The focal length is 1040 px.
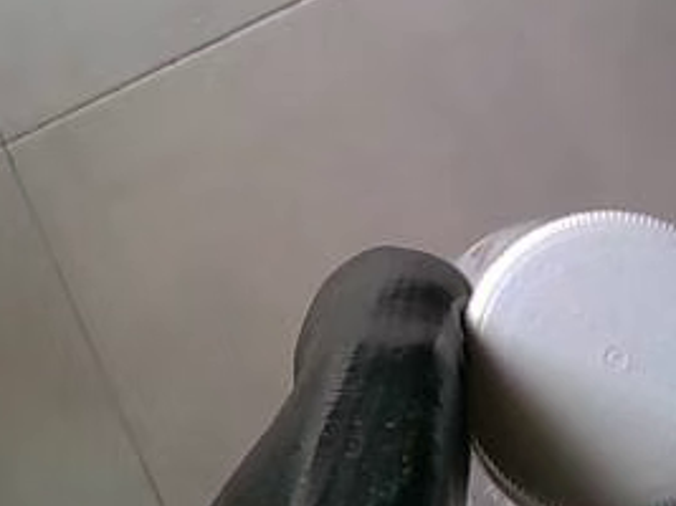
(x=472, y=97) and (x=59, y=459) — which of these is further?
(x=59, y=459)

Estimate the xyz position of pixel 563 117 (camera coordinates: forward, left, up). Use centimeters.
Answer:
(61.3, -13.6, 8.2)

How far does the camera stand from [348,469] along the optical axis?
6.4 cm

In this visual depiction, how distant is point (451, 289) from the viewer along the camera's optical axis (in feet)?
0.291

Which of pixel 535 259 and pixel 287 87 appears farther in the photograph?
pixel 287 87

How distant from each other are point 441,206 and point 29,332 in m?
0.341

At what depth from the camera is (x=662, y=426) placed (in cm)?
8.2

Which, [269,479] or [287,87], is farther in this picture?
[287,87]

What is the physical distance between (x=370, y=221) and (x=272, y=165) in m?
0.077

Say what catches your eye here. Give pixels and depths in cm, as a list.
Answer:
- white-capped bottle (613, 370): 8.3 cm

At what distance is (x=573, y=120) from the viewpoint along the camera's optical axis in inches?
24.07

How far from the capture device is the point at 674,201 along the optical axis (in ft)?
1.953

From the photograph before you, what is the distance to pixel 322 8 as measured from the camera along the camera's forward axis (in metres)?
0.664

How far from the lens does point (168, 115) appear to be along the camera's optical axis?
72.5 centimetres

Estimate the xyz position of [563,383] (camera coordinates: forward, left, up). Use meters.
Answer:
(0.084, -0.019, -0.011)

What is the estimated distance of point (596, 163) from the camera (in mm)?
611

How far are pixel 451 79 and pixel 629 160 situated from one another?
121 millimetres

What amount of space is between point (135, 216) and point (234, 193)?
8.0cm
